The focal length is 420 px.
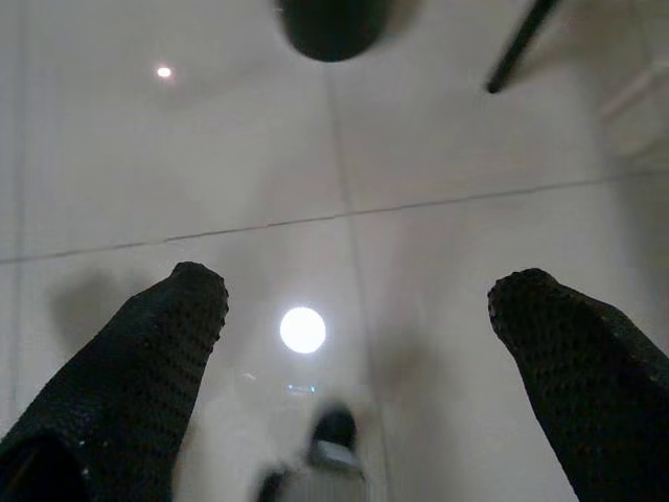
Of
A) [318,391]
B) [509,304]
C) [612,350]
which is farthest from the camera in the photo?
[318,391]

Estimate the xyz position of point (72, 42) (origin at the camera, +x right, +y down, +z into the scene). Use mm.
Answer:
(-505, -398, 823)

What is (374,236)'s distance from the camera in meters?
0.69

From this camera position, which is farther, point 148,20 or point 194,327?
point 148,20

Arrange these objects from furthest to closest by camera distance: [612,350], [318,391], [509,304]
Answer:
[318,391]
[509,304]
[612,350]

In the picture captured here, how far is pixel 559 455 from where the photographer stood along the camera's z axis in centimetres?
7.7

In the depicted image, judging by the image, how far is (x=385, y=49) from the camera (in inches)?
31.31

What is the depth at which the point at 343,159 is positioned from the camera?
2.380 ft

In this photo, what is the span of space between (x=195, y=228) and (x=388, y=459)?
18.40 inches

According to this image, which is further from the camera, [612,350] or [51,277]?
[51,277]

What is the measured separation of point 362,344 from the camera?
65.4 centimetres

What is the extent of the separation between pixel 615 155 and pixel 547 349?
89.4 centimetres

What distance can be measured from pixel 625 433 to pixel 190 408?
0.07m

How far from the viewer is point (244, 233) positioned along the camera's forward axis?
2.274ft

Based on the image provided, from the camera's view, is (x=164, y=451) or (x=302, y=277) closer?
(x=164, y=451)

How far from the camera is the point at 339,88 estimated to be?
76.7cm

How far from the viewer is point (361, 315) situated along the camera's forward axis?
0.66 m

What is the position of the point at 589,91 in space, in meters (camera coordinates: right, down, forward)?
(0.493, -0.299, 0.809)

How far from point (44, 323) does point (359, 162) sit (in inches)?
22.46

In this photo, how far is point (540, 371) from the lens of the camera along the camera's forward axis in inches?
3.28

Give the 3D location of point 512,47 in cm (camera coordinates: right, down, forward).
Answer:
(29.5, -32.6, 68.9)

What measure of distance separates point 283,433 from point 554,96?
77.4cm
